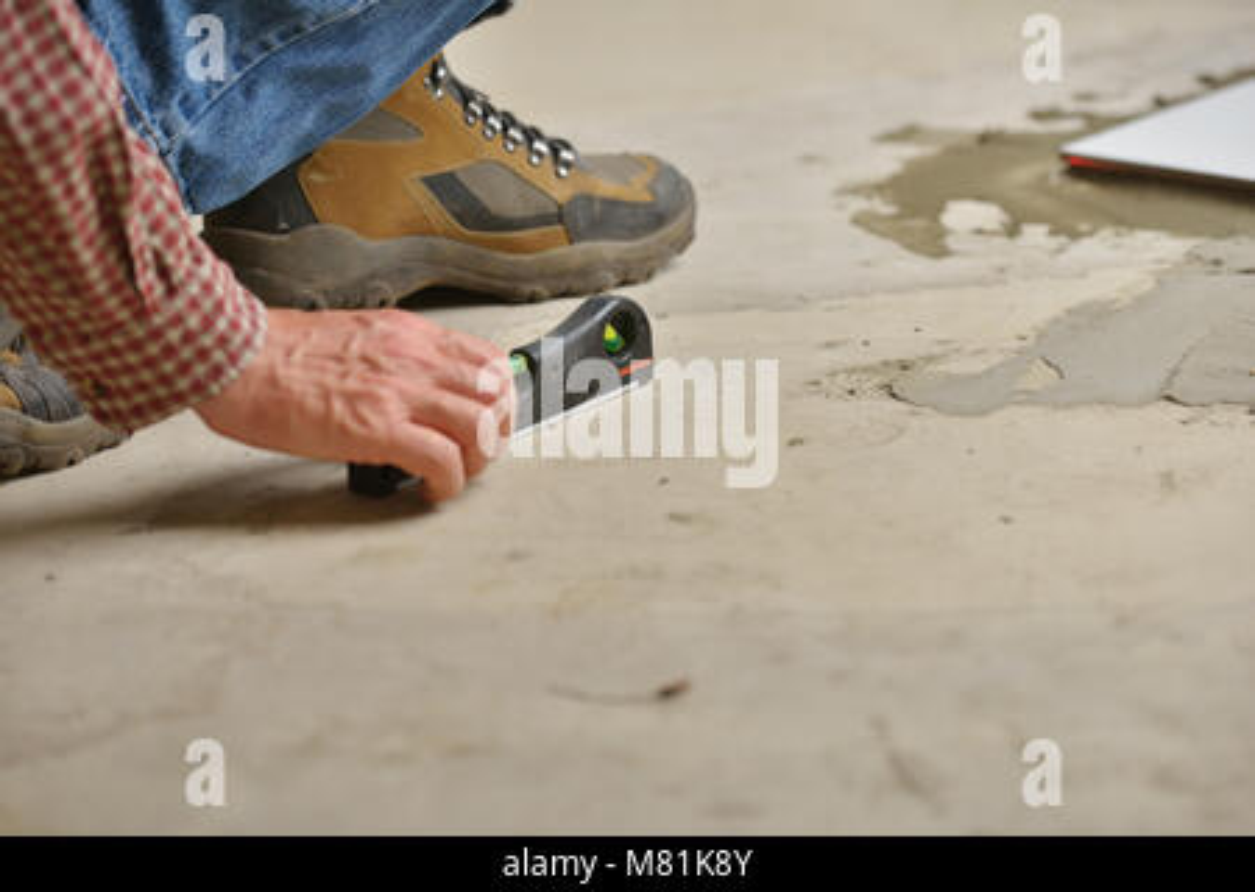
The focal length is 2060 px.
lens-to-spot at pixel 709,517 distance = 100 centimeters.
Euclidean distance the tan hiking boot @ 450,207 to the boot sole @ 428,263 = 4 centimeters.
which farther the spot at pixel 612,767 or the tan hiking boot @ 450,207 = The tan hiking boot @ 450,207.
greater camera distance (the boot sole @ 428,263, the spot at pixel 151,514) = The boot sole @ 428,263.
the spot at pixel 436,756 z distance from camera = 87 centimeters.
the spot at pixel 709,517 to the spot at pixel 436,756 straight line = 21 centimeters.
